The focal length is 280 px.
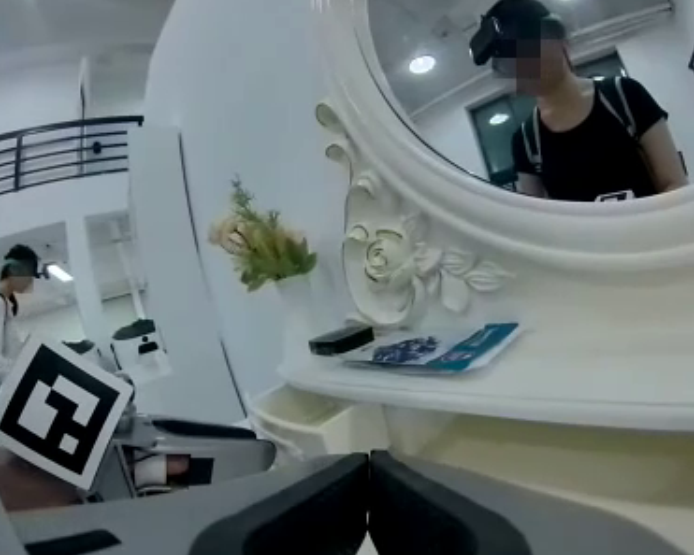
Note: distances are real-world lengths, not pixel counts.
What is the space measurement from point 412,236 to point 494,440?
8.50 inches

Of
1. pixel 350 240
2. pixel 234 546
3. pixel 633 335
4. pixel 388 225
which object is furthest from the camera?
pixel 350 240

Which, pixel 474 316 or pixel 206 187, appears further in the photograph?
pixel 206 187

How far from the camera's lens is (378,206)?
12.80 inches

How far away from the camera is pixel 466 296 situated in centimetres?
26.0

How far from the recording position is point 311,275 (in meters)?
0.450

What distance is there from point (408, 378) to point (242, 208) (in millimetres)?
303

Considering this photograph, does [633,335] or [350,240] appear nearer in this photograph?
[633,335]

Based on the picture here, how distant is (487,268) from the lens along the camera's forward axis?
24.0cm

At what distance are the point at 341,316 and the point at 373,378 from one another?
0.720 feet

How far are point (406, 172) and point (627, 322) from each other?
23.2cm

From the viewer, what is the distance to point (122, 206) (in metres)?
2.679

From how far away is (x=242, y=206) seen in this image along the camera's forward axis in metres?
0.367

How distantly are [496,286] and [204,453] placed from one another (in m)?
0.271

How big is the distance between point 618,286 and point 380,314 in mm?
252

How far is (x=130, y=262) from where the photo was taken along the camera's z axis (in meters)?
3.331

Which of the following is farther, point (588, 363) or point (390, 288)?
point (390, 288)

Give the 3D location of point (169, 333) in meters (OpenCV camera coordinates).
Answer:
(-0.755, 0.220, 1.089)

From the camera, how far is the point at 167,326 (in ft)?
3.577

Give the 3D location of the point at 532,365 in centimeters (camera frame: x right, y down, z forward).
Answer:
(12.2, 5.6, 15.9)

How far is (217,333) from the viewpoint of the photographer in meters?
1.208

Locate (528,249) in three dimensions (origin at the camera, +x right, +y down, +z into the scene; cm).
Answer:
(14.1, -2.5, 19.7)

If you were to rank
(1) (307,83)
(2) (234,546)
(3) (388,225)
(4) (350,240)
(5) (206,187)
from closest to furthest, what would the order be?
(2) (234,546) < (3) (388,225) < (4) (350,240) < (1) (307,83) < (5) (206,187)
